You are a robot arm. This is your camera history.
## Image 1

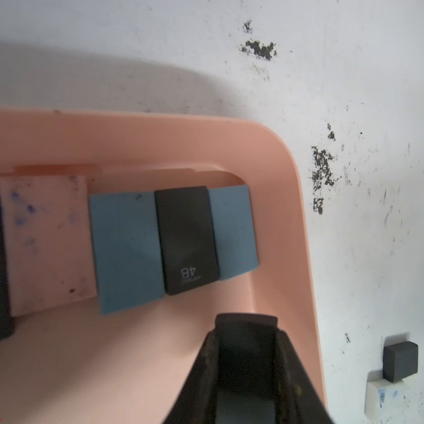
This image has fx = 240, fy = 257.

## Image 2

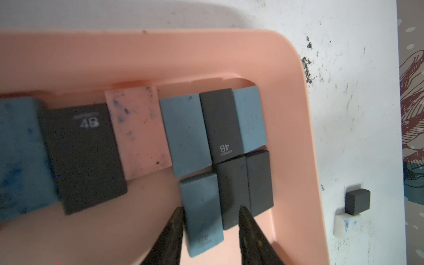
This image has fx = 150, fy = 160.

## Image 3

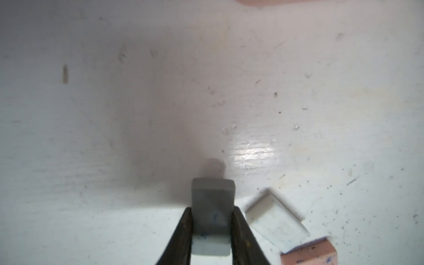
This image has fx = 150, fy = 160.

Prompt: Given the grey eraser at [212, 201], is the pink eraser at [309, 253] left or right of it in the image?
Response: right

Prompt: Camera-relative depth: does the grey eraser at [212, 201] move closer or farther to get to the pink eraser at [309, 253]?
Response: farther

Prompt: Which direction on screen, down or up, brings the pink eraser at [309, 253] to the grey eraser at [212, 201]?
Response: up

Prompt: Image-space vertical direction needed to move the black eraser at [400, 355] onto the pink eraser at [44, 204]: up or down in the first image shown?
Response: up

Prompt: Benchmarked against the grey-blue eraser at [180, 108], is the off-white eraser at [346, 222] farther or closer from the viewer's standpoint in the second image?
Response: farther

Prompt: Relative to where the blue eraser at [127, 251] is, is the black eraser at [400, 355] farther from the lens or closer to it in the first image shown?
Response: farther

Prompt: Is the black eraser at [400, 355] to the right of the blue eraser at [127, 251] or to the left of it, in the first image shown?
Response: right

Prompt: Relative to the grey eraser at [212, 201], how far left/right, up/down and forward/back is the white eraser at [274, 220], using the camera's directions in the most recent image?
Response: right: 1.7 inches, down: 0.8 inches, forward: 0.8 inches

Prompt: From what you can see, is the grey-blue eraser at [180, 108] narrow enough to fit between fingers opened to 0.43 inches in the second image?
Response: no

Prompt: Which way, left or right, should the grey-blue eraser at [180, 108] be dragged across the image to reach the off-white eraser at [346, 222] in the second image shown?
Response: right

